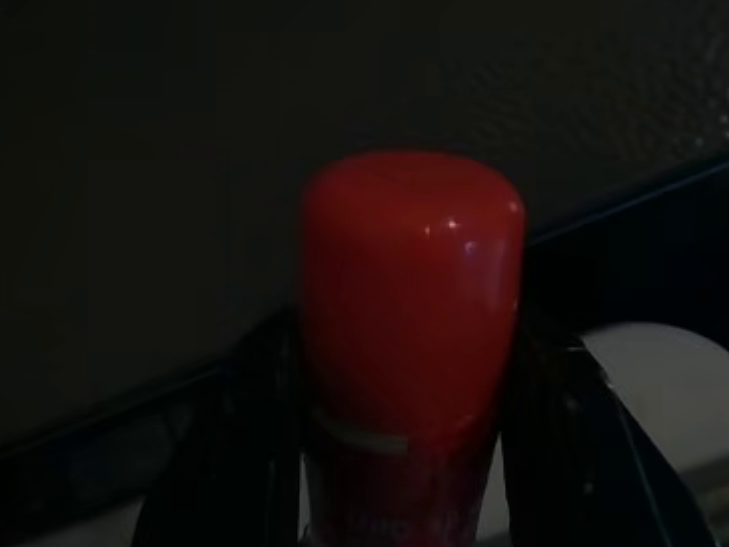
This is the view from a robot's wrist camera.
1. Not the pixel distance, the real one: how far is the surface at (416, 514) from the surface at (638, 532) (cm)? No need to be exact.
3 cm
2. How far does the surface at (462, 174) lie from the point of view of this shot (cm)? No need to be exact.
9 cm
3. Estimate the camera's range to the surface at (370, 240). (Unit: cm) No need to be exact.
8 cm
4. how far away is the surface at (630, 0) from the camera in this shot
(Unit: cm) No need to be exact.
20 cm
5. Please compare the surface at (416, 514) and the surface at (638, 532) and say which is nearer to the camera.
the surface at (638, 532)
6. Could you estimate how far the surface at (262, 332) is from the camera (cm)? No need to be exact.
9 cm
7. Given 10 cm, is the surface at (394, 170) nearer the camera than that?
yes
